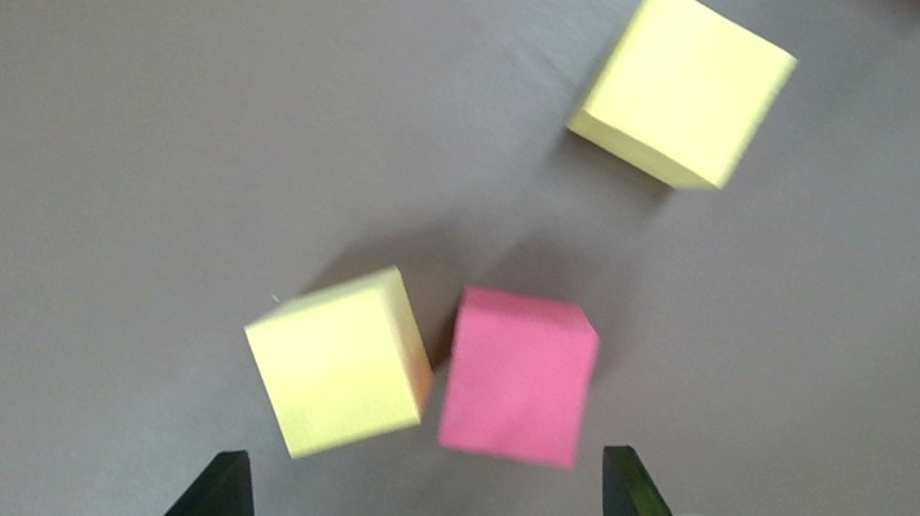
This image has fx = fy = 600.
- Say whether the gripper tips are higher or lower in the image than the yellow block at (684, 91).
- lower
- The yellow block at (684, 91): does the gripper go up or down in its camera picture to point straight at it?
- up
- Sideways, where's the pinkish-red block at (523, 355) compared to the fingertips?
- right 3.5 centimeters
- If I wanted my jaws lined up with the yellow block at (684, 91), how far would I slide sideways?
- right 9.8 centimeters
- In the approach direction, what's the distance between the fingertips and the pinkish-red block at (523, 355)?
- 9.1 centimeters
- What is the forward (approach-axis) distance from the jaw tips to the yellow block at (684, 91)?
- 8.5 centimeters
